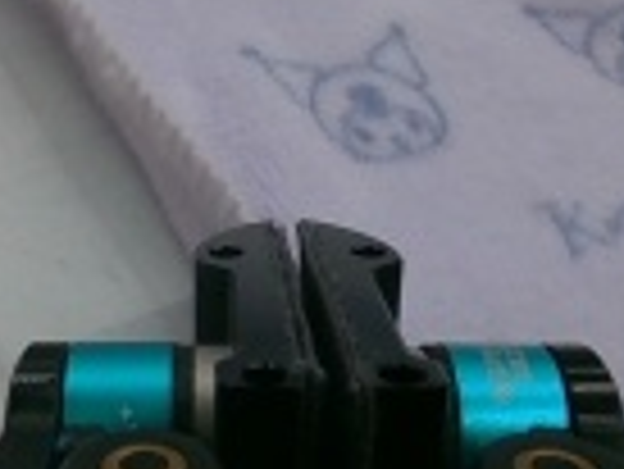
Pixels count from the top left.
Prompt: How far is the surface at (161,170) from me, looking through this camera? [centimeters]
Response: roughly 11.5 centimeters

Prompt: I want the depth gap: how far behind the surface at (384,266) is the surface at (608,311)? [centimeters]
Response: roughly 2.8 centimeters

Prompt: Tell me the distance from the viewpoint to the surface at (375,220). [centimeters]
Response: roughly 12.2 centimeters

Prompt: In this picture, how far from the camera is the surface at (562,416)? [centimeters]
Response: roughly 8.1 centimeters

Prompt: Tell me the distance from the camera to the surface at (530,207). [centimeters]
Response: roughly 13.5 centimeters

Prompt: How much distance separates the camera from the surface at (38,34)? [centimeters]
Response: roughly 13.7 centimeters

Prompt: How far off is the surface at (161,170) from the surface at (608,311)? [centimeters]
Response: roughly 5.5 centimeters

